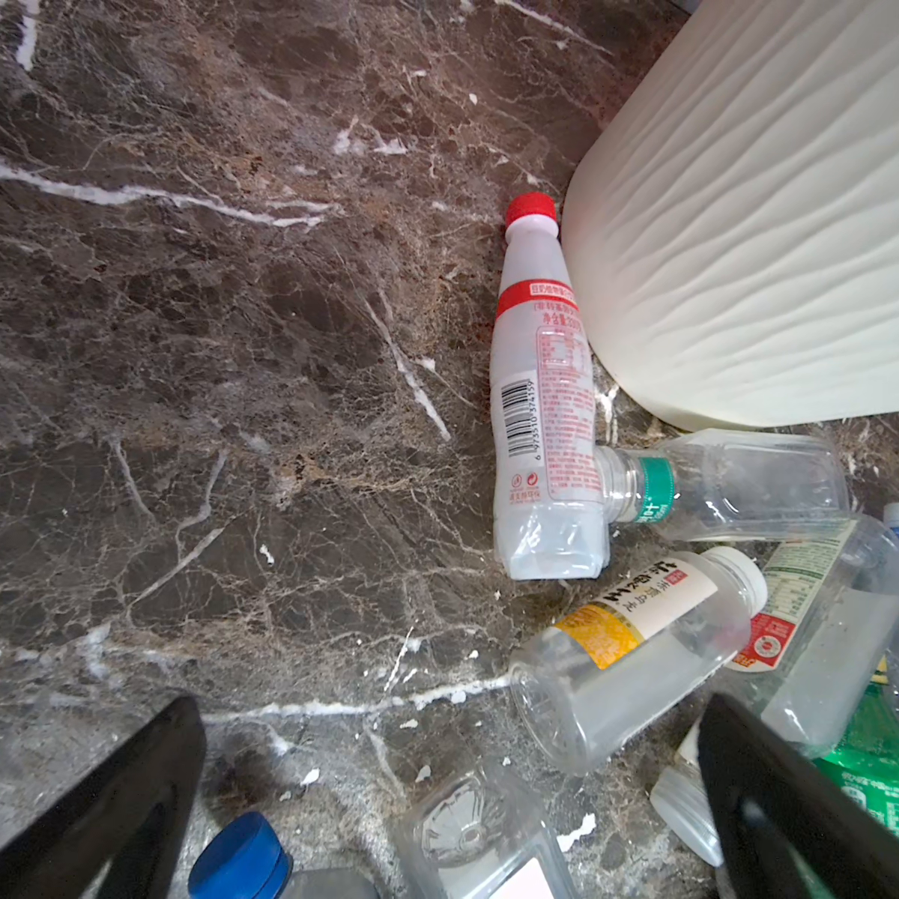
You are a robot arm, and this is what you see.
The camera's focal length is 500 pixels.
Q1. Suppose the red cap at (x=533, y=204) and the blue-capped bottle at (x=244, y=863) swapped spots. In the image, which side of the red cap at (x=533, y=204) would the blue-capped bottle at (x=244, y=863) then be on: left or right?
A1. right

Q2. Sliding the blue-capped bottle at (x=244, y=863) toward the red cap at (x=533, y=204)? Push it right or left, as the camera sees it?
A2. right

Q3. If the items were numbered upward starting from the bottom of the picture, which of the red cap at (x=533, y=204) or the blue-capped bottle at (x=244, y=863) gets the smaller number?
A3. the blue-capped bottle

